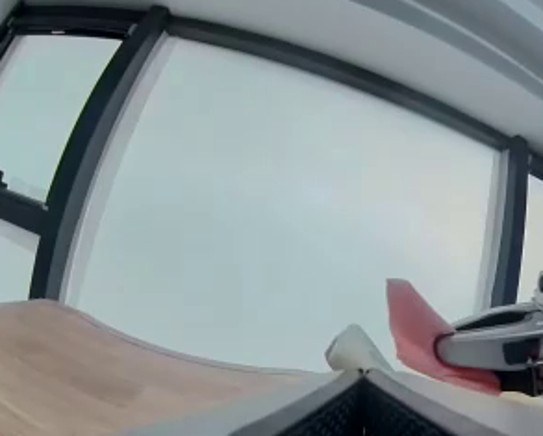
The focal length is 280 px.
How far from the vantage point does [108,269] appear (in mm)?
971

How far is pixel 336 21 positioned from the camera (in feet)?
2.68

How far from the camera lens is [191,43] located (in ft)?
3.58

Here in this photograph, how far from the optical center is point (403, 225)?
94.8 cm

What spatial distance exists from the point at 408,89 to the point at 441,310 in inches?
35.32

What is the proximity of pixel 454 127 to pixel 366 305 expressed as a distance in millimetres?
836

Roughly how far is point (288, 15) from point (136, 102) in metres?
0.64

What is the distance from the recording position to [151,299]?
95.1 centimetres

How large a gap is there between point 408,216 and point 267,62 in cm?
82.4

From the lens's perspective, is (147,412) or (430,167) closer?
(147,412)

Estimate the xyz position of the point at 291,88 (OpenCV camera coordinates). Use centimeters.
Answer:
(6.1, -50.3, 104.5)

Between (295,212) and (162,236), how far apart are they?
0.46 meters

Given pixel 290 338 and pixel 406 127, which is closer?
pixel 290 338

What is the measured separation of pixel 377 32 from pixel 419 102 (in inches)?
13.38

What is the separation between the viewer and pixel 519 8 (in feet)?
1.89

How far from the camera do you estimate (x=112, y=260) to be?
0.97 metres

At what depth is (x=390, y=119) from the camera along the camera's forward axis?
39.94 inches

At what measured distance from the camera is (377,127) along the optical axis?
1.01m

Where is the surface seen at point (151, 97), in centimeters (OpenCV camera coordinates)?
(-47.8, -45.6, 106.0)

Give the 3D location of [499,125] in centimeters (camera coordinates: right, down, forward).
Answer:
(94.0, -42.3, 90.0)

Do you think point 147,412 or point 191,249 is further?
point 191,249
